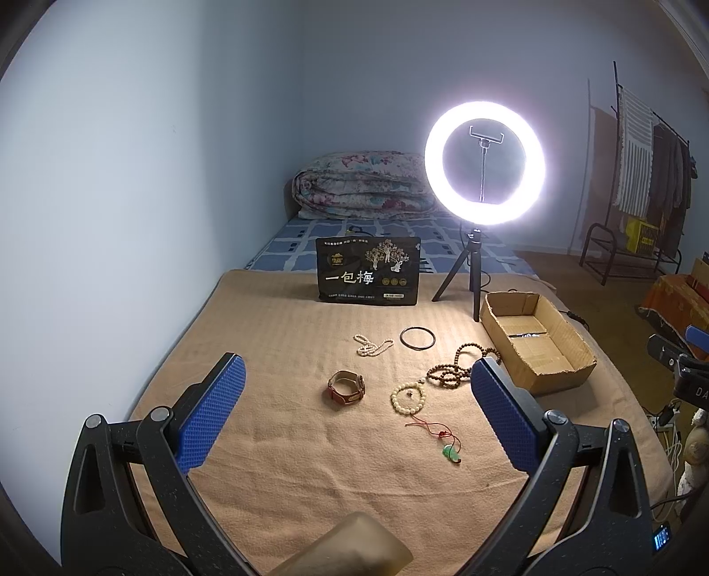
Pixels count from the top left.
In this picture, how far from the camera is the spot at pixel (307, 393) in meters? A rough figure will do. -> 0.42 meters
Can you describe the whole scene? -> A gripper with two blue-padded fingers reaches over a bed covered with a tan blanket, where a watch, beaded jewellery and a green pendant on a red cord are laid out. Behind them are a black pouch, an open cardboard box and a lit ring light on a tripod. Folded floral bedding sits at the far end of the bed, and a clothes rack stands against the wall on the right.
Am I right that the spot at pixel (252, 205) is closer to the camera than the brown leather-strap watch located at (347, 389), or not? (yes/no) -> no
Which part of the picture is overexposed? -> The glowing ring light
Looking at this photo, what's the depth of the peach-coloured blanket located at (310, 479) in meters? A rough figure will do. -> 0.29 meters
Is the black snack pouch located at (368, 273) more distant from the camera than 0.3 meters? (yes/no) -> yes
